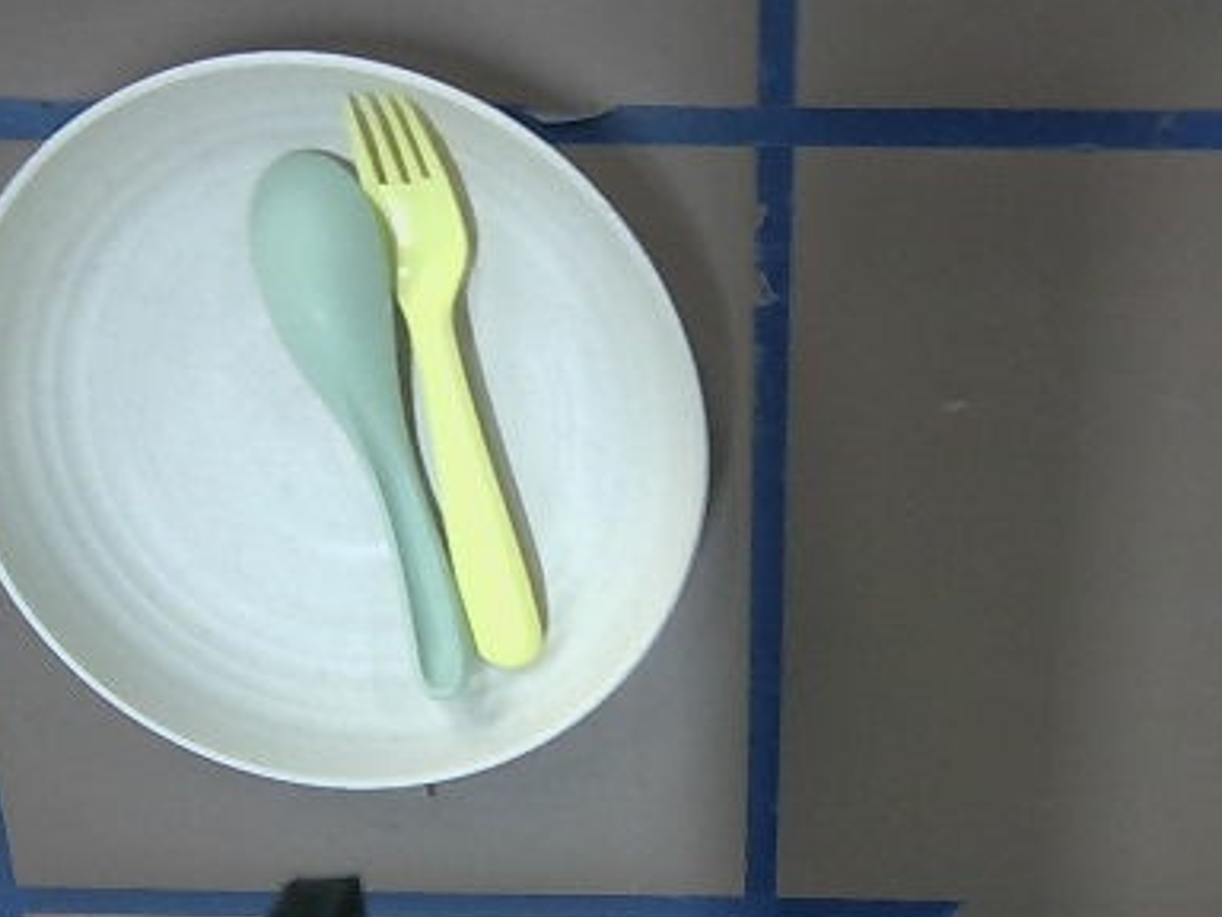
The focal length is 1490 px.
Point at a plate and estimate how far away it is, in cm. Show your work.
Location: (179, 517)
Opposite edges: (326, 55), (326, 784)
Size in pixels = 784 - 55 = 729 px
Real size ≈ 19.9 cm
Distance = focal length * real size / size in pixels = 1490 * 19.9 / 729 = 40.7 cm
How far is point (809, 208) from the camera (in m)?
0.394
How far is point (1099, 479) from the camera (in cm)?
41.9
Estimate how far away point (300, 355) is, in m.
0.390
